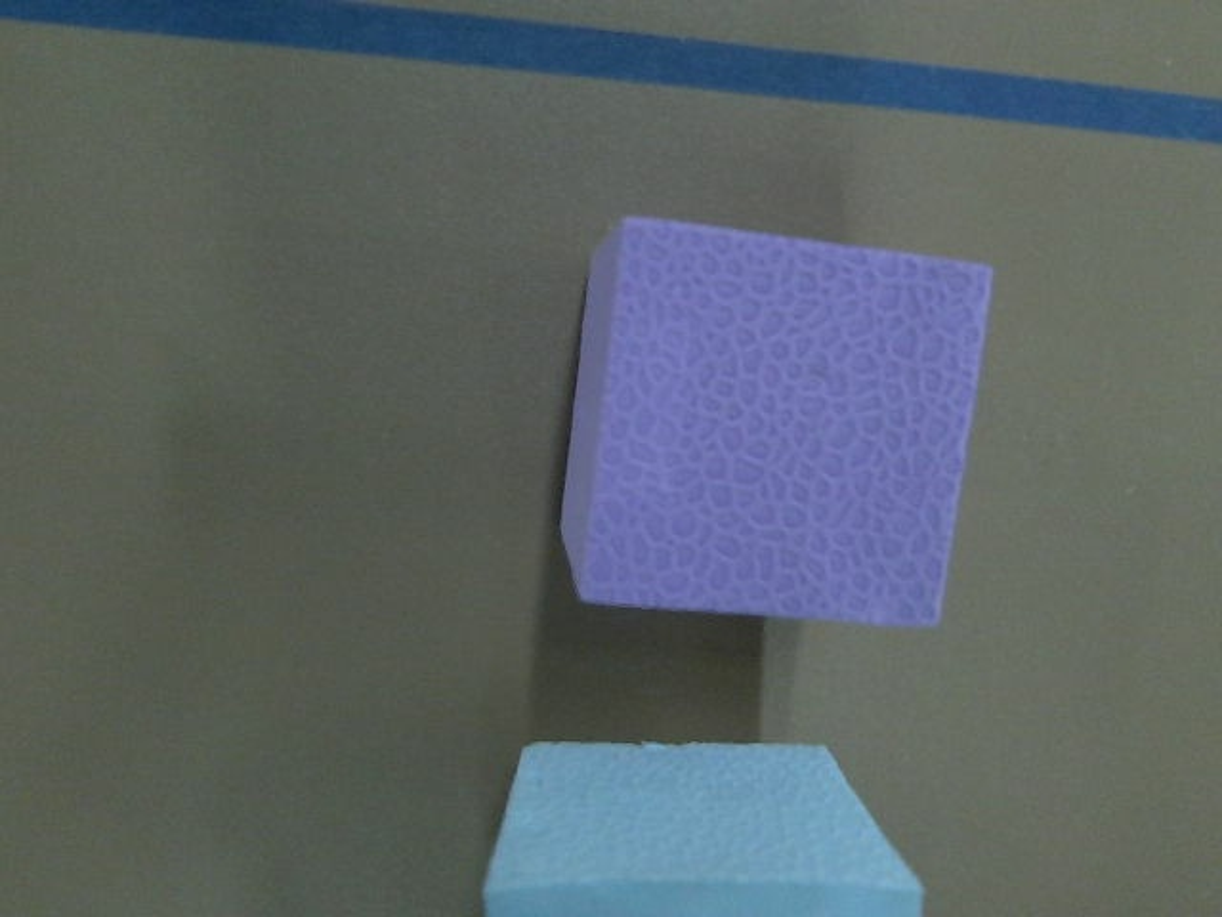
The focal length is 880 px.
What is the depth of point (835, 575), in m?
0.143
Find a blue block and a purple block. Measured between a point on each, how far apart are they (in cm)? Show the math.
Blue block: at (697, 831), depth ≈ 13.0 cm
Purple block: at (783, 423), depth ≈ 13.9 cm
Difference in the image plane ≈ 6.2 cm
Depth difference = 13.9 - 13.0 = 0.9 cm
Total distance = √(difference in the image plane² + depth difference²) = √(6.2² + 0.9²) = 6.3 cm
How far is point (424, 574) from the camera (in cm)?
19.7
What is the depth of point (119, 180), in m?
0.179
